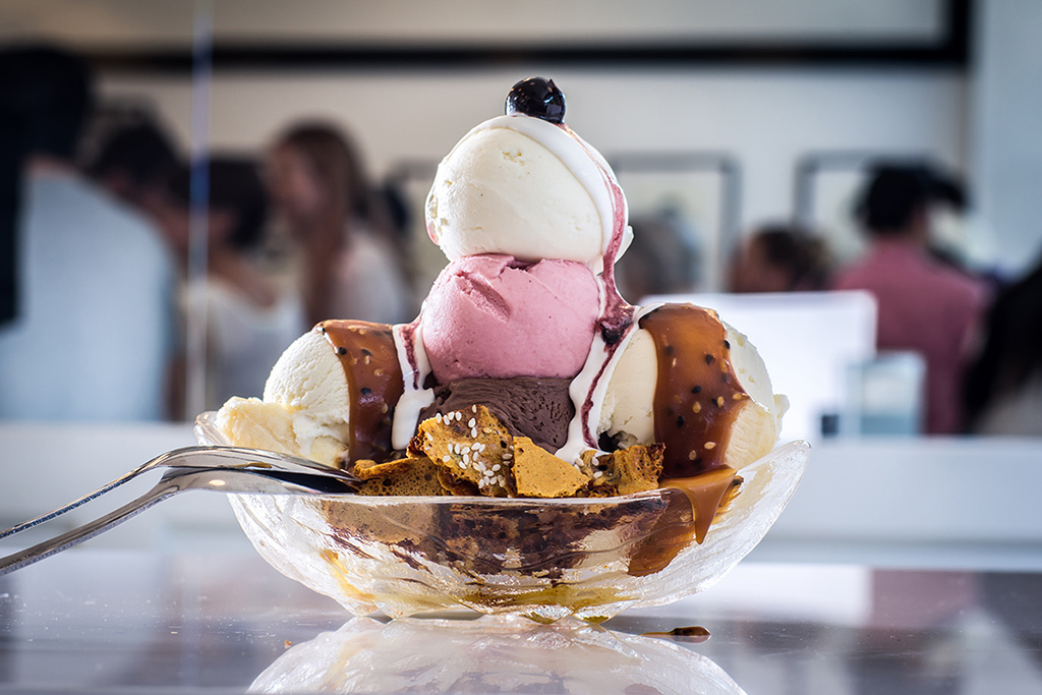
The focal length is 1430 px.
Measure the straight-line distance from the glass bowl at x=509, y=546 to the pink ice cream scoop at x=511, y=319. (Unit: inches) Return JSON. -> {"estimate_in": 3.6}
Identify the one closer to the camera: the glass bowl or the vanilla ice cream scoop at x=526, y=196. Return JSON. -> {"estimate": "glass bowl"}
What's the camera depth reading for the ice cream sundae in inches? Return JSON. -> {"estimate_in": 18.0}
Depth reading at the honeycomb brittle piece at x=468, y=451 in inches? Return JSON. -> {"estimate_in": 16.3}
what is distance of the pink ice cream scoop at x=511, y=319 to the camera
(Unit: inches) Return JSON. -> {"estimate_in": 18.1}
